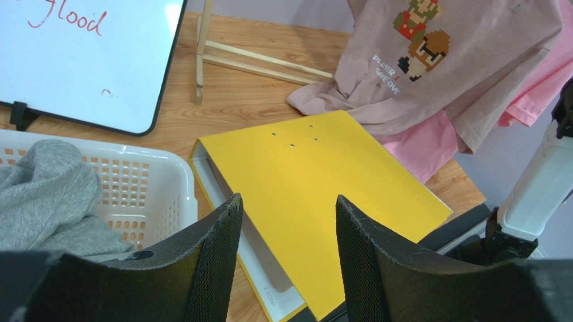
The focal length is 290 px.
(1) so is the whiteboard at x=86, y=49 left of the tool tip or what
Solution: yes
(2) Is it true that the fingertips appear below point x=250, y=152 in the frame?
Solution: yes
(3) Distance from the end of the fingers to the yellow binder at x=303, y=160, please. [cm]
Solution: approx. 30.4 cm
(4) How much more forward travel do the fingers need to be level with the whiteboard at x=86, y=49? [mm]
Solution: approx. 303 mm
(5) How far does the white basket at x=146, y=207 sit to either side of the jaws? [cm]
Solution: left: 19.1 cm
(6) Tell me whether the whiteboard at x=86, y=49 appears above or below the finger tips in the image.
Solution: above
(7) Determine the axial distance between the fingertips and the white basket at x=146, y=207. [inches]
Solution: approx. 4.6 in
